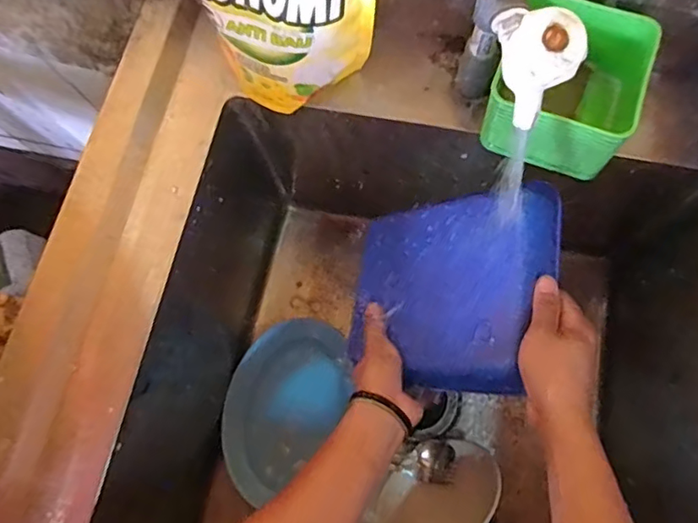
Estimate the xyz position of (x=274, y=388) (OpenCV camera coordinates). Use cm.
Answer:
(-9.5, 16.5, 75.0)

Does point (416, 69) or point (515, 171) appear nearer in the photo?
point (515, 171)

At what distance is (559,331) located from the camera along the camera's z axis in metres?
0.454

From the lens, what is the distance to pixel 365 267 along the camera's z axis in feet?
2.118

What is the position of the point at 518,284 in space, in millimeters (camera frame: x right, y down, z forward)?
(153, 20, 489)

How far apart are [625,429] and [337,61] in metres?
0.529

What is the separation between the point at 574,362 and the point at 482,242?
143 mm

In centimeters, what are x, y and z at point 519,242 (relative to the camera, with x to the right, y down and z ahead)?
(15.6, -1.7, 49.5)

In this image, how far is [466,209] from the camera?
553 mm

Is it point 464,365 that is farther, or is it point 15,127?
point 15,127

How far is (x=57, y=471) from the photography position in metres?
0.487

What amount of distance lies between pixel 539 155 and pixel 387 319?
0.744ft

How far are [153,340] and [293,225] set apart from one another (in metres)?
0.326

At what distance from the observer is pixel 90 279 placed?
21.00 inches

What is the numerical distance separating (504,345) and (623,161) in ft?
0.756

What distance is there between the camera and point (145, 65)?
22.70 inches

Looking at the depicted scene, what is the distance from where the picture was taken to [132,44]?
1.926 feet

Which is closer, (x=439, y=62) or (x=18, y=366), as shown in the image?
(x=18, y=366)

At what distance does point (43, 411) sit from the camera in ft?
1.631

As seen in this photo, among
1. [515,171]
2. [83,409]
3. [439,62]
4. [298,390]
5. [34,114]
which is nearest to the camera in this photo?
[515,171]

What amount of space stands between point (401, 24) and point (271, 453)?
1.769 feet

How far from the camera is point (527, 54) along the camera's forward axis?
331 mm

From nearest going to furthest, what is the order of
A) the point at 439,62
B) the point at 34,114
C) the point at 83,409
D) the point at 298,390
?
the point at 83,409, the point at 439,62, the point at 298,390, the point at 34,114
